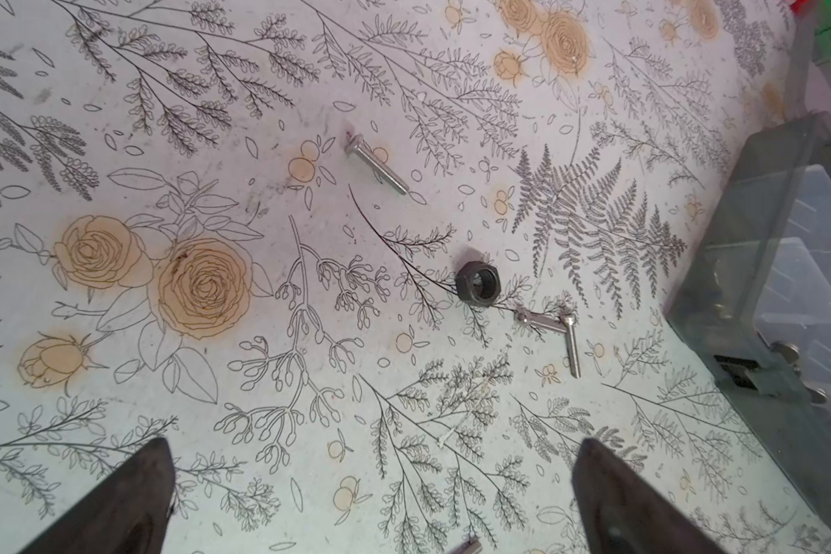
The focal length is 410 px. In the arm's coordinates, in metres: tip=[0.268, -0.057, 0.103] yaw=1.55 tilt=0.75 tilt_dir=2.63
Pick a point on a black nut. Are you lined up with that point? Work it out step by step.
Black nut: pixel (479, 283)
Where the gripper would land, going straight down: (293, 380)
Gap right in the image ~ 0.099 m
Gap up in the image ~ 0.040 m
Image right, in the arm's axes = (cos(yaw), sin(yaw)) = (cos(1.55), sin(1.55)) = (0.021, 1.000)
Image up, in the arm's axes = (-sin(yaw), cos(yaw)) = (-1.000, 0.021)
Move = gap right * image right + gap up * image up = 0.099 * (0.021, 1.000) + 0.040 * (-1.000, 0.021) = (-0.038, 0.100) m
Goal = tip + move = (0.268, -0.057) + (-0.038, 0.100) = (0.230, 0.043) m
Length of the move = sqrt((-0.038)**2 + 0.100**2) = 0.107 m
Lined up (within 0.02 m)? 0.107 >= 0.02, so no
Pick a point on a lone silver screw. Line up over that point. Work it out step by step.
Lone silver screw: pixel (382, 169)
Where the gripper would land, going straight down: (293, 380)
Gap right in the image ~ 0.040 m
Gap up in the image ~ 0.093 m
Image right, in the arm's axes = (cos(yaw), sin(yaw)) = (cos(1.55), sin(1.55)) = (0.021, 1.000)
Image up, in the arm's axes = (-sin(yaw), cos(yaw)) = (-1.000, 0.021)
Move = gap right * image right + gap up * image up = 0.040 * (0.021, 1.000) + 0.093 * (-1.000, 0.021) = (-0.092, 0.042) m
Goal = tip + move = (0.268, -0.057) + (-0.092, 0.042) = (0.176, -0.015) m
Length of the move = sqrt((-0.092)**2 + 0.042**2) = 0.101 m
Lined up already (within 0.02 m)? 0.101 >= 0.02, so no
